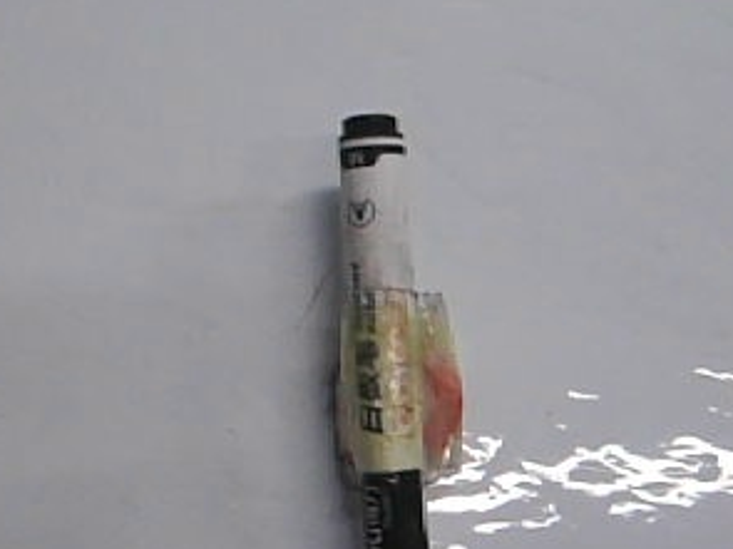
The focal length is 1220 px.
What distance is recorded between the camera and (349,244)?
0.271m

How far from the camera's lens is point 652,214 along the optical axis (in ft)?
0.985

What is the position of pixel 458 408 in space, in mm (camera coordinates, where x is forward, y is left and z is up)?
(284, -21, -31)

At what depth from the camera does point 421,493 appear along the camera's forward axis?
0.269 m

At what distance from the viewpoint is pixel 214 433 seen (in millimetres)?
289

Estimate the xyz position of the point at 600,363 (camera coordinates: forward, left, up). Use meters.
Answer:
(0.296, -0.057, -0.022)

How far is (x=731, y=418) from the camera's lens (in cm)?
29.7

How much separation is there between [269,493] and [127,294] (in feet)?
0.189

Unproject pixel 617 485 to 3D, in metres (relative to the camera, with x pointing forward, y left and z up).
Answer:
(0.294, -0.061, -0.051)

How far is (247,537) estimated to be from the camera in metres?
0.287

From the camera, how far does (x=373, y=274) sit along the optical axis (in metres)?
0.267

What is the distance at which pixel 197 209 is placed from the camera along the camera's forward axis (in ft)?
0.965

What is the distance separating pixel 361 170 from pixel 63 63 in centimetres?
8.0

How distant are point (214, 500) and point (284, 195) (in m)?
0.074

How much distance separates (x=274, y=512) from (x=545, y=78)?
0.124 meters

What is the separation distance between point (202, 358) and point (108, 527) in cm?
4.5

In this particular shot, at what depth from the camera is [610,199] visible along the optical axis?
30.0cm

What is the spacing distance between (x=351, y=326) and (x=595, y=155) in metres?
0.078
